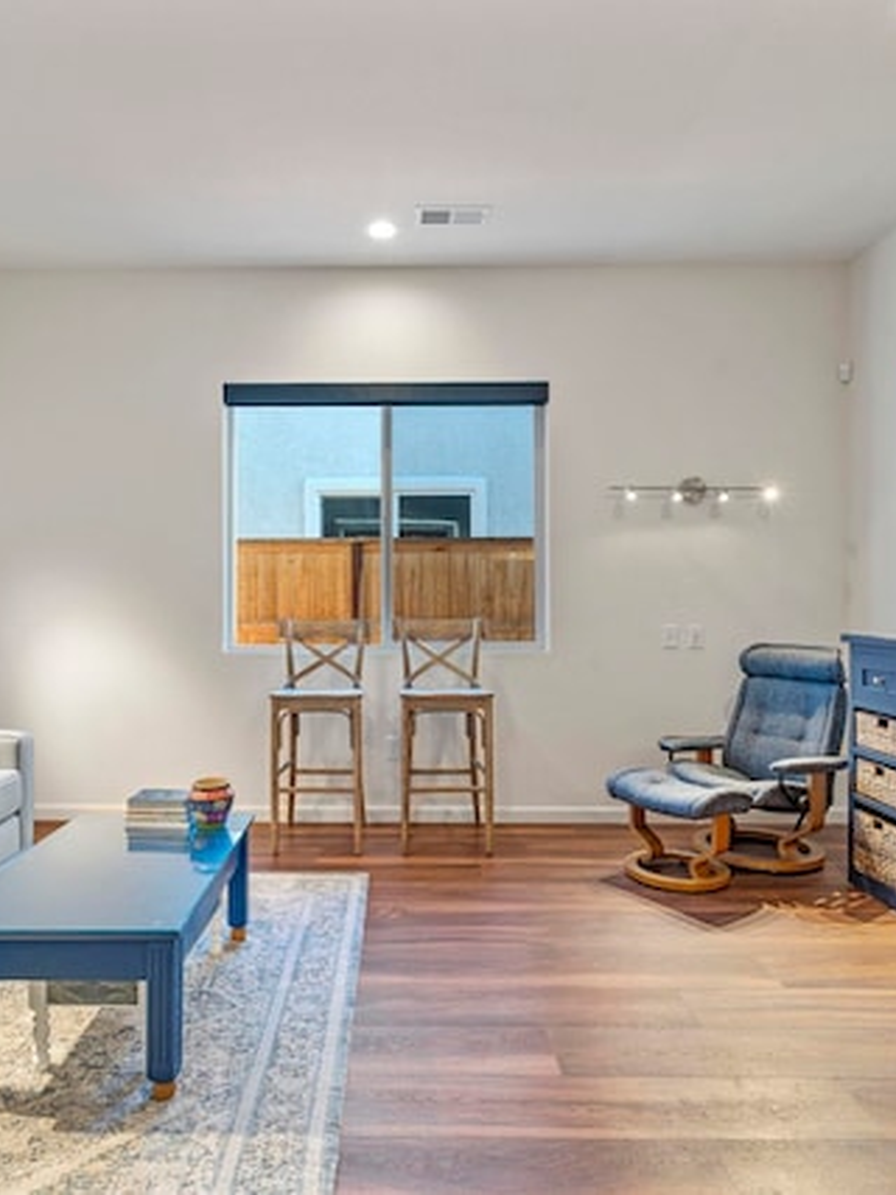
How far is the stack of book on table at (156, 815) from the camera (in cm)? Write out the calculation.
Edge pixels: (124, 819), (187, 819)
Real span ≈ 20.7 cm
Span in the image = 187 - 124 = 63 px
Focal length ≈ 870 px
Depth = focal length × real span / span in the image = 870 × 20.7 / 63 = 285.9 cm
